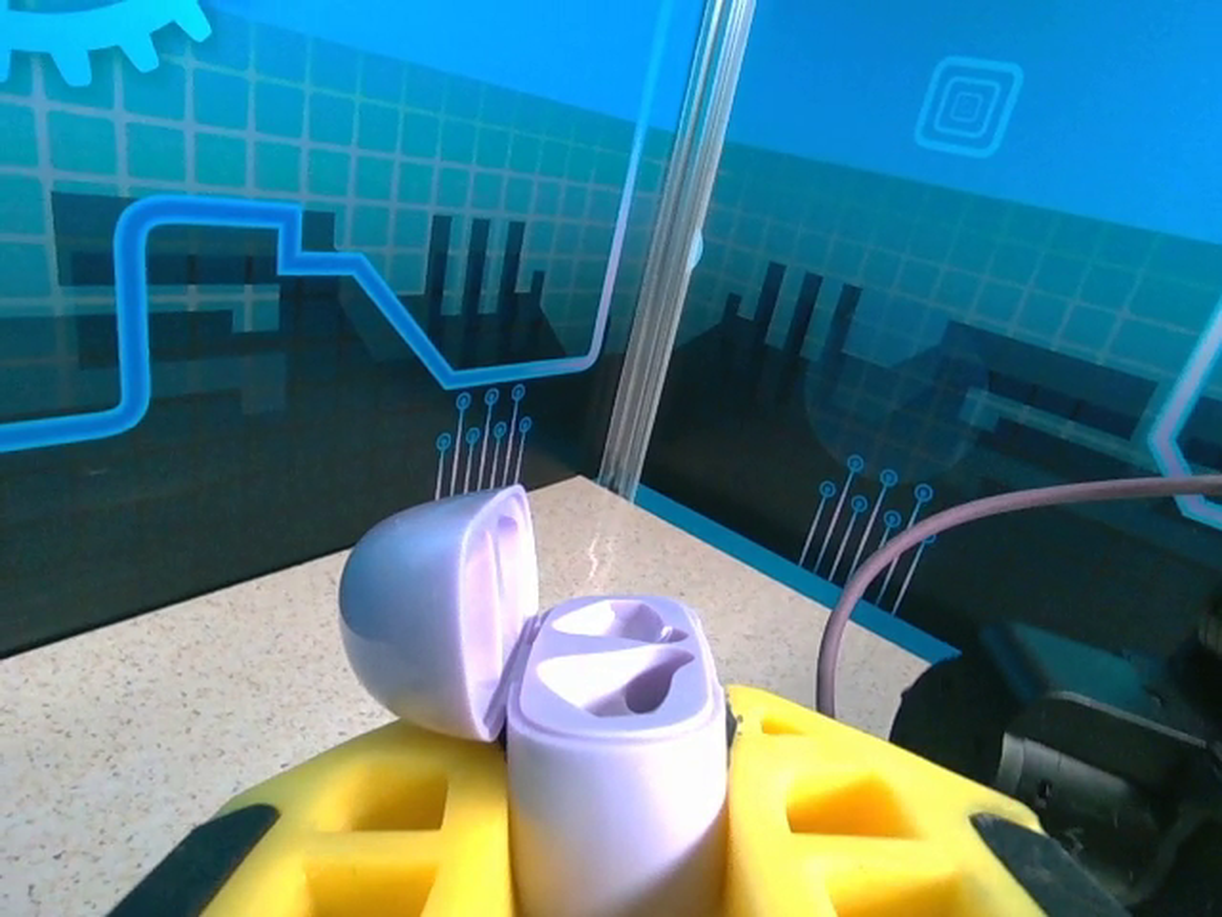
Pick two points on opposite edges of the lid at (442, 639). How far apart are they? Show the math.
Real span: about 2.2 cm
Opposite edges: (430, 503), (451, 735)
Apparent span = sqrt((451 - 430)^2 + (735 - 503)^2) = 233 px
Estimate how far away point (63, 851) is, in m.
0.370
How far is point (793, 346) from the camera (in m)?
0.792
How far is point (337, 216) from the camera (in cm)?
54.2
